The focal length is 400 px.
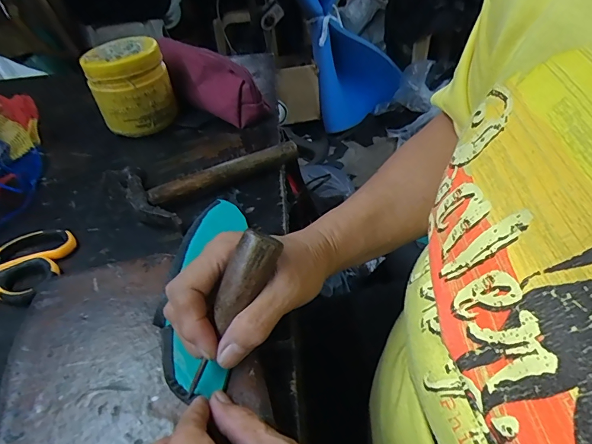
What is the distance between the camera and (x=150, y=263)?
1.123 feet

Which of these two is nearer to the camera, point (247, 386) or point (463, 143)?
point (463, 143)

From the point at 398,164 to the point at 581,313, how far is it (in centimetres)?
22.7

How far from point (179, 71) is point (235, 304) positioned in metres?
0.394

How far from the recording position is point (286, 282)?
24.2 cm

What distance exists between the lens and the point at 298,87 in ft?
5.298

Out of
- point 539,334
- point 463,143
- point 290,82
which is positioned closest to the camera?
point 539,334

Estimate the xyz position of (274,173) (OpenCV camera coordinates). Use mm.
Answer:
(-24, -55, 445)

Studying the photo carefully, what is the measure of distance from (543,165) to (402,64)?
1.701m

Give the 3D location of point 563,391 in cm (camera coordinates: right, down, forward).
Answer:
(9.1, 5.8, 13.5)

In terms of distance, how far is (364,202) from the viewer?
321 millimetres

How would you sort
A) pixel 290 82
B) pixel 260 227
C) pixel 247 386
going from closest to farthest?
pixel 247 386
pixel 260 227
pixel 290 82

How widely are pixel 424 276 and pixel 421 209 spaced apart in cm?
7.7

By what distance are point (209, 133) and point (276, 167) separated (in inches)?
4.89

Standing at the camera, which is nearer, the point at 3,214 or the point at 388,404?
the point at 388,404

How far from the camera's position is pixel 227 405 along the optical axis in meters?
0.233

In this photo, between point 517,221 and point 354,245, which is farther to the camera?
point 354,245

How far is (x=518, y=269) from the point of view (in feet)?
0.539

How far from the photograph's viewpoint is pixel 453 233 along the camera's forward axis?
0.212 metres

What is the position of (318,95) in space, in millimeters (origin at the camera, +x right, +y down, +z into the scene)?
(93, -530, 1664)

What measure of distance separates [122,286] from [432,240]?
0.246 metres

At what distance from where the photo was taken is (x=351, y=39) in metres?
1.632

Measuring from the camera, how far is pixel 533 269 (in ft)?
0.517
